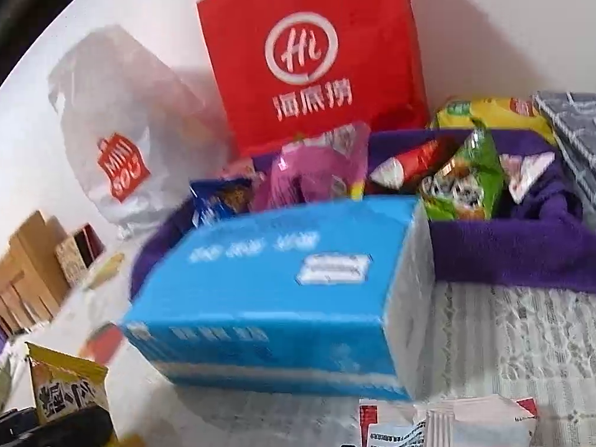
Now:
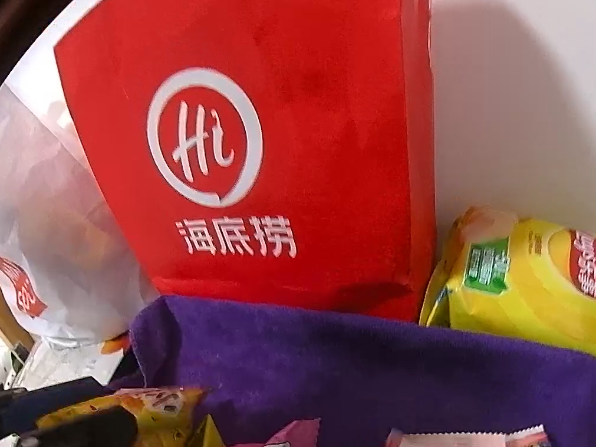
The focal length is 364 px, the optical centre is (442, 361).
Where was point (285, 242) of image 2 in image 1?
[345, 94]
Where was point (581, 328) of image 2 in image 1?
[521, 125]
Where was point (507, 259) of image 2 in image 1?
[470, 105]
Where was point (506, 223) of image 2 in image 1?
[469, 97]
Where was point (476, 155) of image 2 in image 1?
[447, 70]
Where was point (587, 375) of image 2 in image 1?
[524, 133]
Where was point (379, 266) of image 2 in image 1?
[398, 99]
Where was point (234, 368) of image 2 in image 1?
hidden
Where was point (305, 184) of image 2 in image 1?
[359, 61]
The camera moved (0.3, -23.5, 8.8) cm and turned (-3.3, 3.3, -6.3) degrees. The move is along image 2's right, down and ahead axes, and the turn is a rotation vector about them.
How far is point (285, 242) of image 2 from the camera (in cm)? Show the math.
In image 1: (345, 94)
Lens distortion: too large to triangulate
Depth: about 18.0 cm
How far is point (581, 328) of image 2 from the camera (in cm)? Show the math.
In image 1: (521, 125)
Lens distortion: too large to triangulate
Depth: about 22.0 cm
